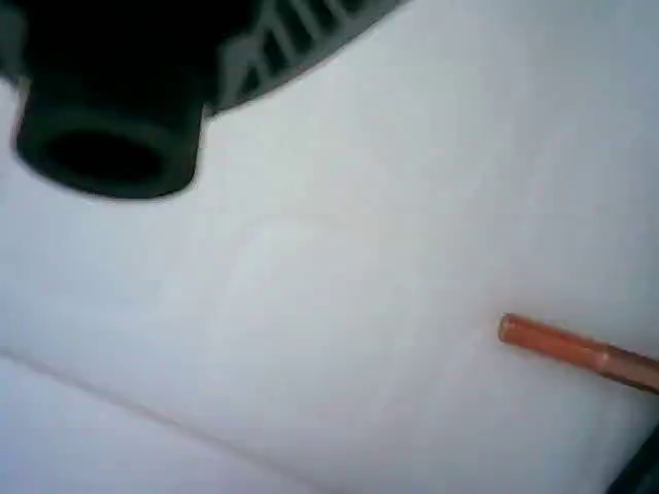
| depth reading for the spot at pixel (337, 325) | 0.30 m. |
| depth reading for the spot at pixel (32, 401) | 0.28 m. |
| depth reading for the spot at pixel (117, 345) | 0.29 m. |
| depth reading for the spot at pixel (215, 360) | 0.29 m. |
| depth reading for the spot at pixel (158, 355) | 0.29 m. |
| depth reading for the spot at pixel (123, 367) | 0.29 m. |
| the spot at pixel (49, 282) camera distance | 0.29 m. |
